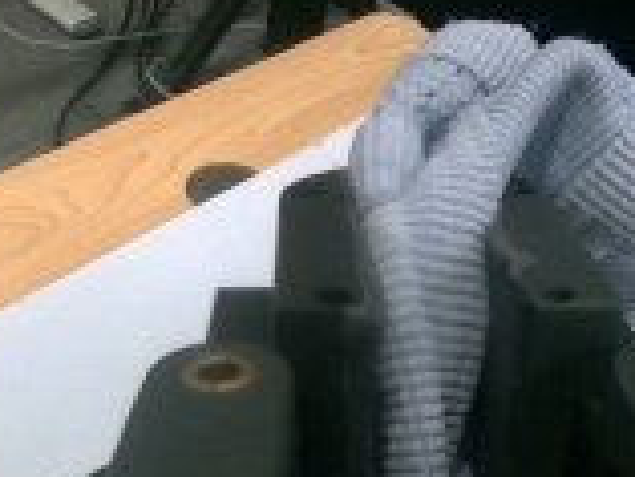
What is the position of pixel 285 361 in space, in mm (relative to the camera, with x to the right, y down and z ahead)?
(-3, 11, 80)

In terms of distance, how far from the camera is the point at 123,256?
1.415 feet

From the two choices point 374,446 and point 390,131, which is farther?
point 390,131

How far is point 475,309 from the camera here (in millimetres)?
98

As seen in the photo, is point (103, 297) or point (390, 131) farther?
point (103, 297)

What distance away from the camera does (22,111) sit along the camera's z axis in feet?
5.08

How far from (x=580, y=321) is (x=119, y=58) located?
5.586 ft

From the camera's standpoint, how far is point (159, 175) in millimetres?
512

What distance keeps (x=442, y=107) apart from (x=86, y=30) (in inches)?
67.76

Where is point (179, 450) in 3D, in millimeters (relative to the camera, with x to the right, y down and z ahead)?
(-11, 17, 68)

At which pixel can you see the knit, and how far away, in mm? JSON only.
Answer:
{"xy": [499, 147], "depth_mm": 108}

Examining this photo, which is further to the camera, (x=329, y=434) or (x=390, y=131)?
(x=390, y=131)

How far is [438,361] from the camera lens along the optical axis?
0.313 feet

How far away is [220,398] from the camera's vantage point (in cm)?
7.5

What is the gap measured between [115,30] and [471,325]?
1.78 m

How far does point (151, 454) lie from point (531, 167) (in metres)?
0.07

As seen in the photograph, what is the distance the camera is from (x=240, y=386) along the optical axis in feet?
0.25

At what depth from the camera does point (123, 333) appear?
39.7cm
